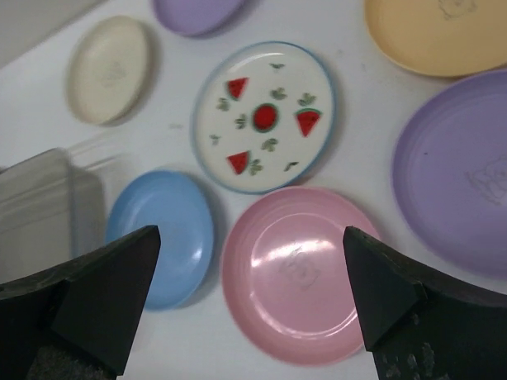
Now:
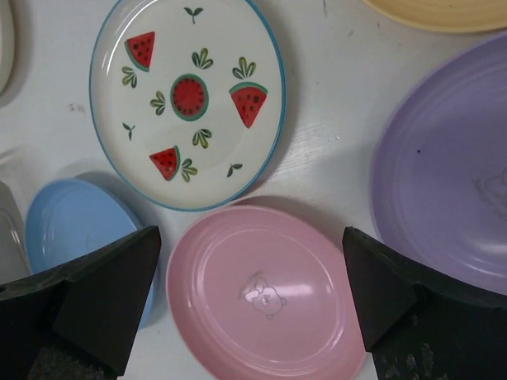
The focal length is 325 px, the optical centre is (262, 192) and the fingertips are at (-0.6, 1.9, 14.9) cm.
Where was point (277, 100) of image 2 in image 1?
[328, 118]
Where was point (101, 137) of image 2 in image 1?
[194, 141]
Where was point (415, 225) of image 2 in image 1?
[424, 207]
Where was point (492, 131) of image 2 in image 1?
[476, 139]
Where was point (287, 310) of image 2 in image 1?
[320, 282]
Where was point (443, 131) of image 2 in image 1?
[442, 140]
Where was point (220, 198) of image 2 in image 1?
[276, 185]
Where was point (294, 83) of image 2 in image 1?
[340, 110]
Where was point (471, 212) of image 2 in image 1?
[464, 196]
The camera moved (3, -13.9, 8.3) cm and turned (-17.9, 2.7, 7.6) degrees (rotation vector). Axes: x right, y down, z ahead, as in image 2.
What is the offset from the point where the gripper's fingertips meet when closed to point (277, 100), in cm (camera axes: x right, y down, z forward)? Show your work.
In image 1: (328, 118)
Lens distortion: small
Corrected for the turn = (328, 118) rotated by (17.9, -2.7, -7.6) degrees = (301, -8)
Shift in y = -8 - 100 = -108 px
Pixels from centre = -8 - 192 = -200 px
Depth = (focal length * move down - pixels from centre * move ahead) / shift = (325 * (-13.9) - (-200) * 8.3) / (-108) = (-4517.5 - (-1660)) / (-108) = -2857.5 / (-108) = 26.5 cm
Right of the camera = (x - centre x) * depth / focal length = (277 - 262) * 26.5 / 325 = 1.2 cm
Down from the camera = (y - centre y) * depth / focal length = (100 - 192) * 26.5 / 325 = -7.5 cm
Offset = (right, down, depth) - fingertips = (1.2, -7.5, 26.5) - (-0.6, 1.9, 14.9) = (1.8, -9.4, 11.6) cm
Between the fingers? no
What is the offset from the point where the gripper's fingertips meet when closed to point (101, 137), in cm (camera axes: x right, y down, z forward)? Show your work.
In image 1: (194, 141)
Lens distortion: small
Corrected for the turn = (194, 141) rotated by (17.9, -2.7, -7.6) degrees = (156, 39)
Shift in y = 39 - 137 = -98 px
Pixels from centre = 39 - 192 = -153 px
Depth = (focal length * move down - pixels from centre * move ahead) / shift = (325 * (-13.9) - (-153) * 8.3) / (-98) = (-4517.5 - (-1269.9)) / (-98) = -3247.6 / (-98) = 33.1 cm
Right of the camera ~ -16.6 cm
Down from the camera ~ -5.7 cm
Offset = (right, down, depth) - fingertips = (-16.6, -5.7, 33.1) - (-0.6, 1.9, 14.9) = (-16.0, -7.6, 18.2) cm
Between the fingers? no
